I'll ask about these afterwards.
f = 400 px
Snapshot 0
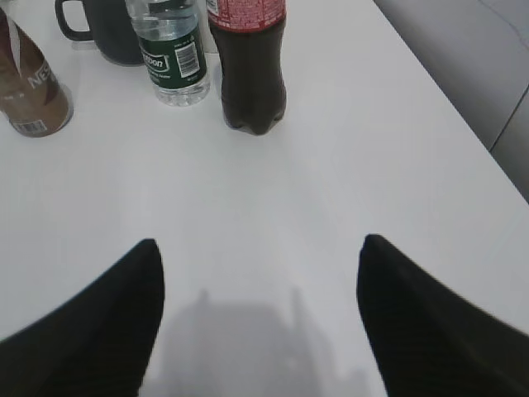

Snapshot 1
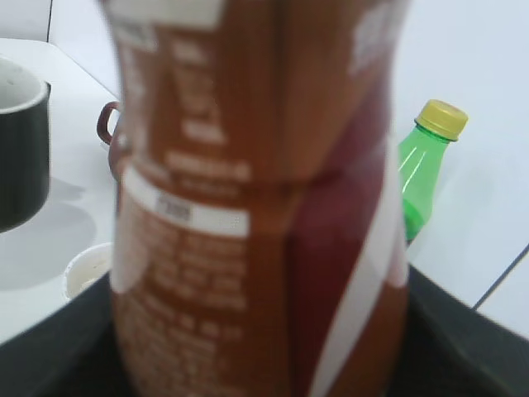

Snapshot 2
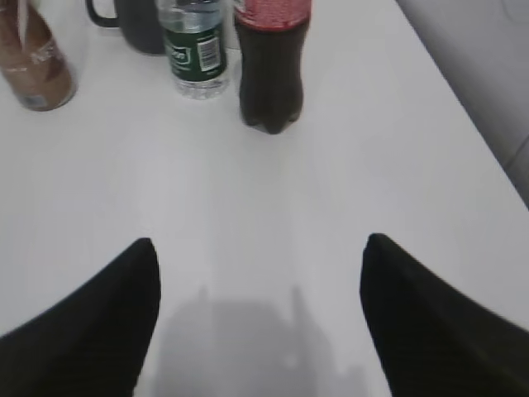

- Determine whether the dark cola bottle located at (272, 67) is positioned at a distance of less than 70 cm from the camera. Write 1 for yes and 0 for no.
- 1
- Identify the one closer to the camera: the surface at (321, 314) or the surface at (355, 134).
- The surface at (321, 314)
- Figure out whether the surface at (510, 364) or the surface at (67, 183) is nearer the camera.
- The surface at (510, 364)
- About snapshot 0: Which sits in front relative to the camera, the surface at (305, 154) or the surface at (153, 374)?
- The surface at (153, 374)
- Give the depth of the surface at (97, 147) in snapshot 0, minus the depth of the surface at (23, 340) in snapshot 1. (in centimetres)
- 30.5 cm
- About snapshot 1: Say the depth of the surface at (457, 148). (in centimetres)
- ~44.8 cm
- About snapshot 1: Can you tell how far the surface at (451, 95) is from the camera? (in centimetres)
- ~44.2 cm
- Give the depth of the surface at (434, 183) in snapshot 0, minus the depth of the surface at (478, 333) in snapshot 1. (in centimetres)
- 26.7 cm
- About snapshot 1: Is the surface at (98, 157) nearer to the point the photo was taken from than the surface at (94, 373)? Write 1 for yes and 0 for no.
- 0
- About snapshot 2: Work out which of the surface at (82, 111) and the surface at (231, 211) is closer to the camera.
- The surface at (231, 211)
